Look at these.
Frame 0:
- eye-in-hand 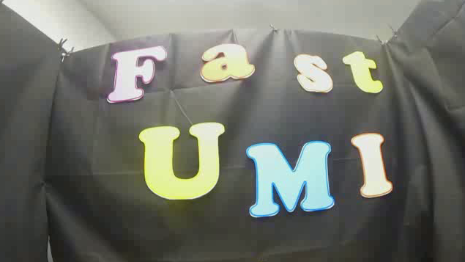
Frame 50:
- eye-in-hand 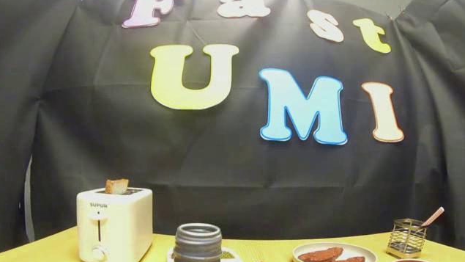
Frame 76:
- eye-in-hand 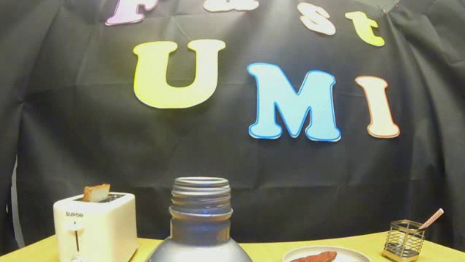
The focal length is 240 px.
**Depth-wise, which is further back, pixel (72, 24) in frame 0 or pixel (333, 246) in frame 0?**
pixel (72, 24) in frame 0

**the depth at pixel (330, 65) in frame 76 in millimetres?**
858

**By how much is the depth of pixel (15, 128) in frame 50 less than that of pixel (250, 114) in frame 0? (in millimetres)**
347

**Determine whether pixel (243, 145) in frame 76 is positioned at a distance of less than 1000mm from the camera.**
Yes.

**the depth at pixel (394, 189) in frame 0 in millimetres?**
848

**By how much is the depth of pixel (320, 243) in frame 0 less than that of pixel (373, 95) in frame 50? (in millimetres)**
133

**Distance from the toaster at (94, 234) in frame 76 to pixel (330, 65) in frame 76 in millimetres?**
956

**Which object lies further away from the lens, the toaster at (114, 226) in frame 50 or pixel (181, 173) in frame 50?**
pixel (181, 173) in frame 50

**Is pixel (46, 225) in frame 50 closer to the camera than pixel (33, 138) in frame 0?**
Yes.

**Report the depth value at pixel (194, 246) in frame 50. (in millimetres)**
108

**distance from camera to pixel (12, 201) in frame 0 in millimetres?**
543

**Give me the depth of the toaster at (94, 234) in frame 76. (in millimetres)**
301

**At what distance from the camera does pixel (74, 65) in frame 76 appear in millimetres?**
699

